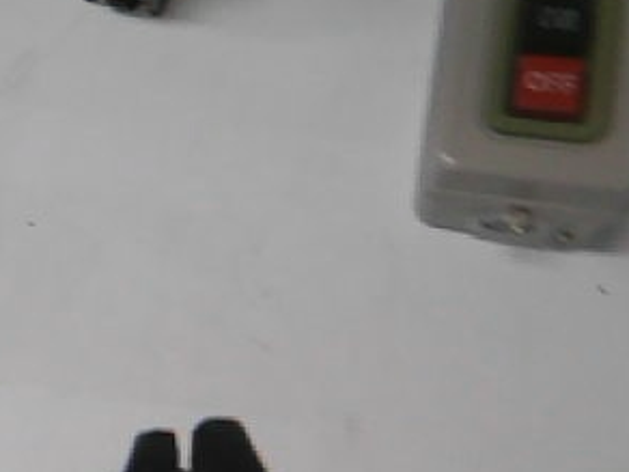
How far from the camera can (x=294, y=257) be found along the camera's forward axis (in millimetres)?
344

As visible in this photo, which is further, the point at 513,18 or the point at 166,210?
the point at 166,210

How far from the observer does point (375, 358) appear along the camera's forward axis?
0.33 m

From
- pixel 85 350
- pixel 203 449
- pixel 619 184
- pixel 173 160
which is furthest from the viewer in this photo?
pixel 173 160

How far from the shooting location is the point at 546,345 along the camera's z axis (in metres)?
0.34

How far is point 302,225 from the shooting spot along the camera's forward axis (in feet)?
1.14

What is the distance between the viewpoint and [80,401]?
0.32 metres

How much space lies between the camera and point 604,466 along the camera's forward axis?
32.7 centimetres

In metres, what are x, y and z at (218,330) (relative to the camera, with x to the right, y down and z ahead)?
(-0.030, 0.030, 0.334)

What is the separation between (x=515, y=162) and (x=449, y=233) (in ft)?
0.17

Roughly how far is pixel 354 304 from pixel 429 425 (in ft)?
0.14

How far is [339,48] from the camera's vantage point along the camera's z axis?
370 mm

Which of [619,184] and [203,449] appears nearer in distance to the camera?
[203,449]

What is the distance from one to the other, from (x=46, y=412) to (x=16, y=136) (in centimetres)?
9.5

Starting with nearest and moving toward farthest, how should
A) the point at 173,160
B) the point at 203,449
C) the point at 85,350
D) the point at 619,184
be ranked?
the point at 203,449 < the point at 619,184 < the point at 85,350 < the point at 173,160

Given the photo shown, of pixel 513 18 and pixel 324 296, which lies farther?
pixel 324 296

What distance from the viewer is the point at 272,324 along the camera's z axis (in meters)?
0.34

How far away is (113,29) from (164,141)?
1.87 inches

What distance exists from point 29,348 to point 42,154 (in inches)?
2.64

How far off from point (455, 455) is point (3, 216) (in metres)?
0.16

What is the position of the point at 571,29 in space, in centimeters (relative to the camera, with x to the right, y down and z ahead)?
(7.3, -5.9, 31.5)

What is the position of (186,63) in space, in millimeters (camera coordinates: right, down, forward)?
(-44, -60, 365)

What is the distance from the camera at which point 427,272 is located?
345mm
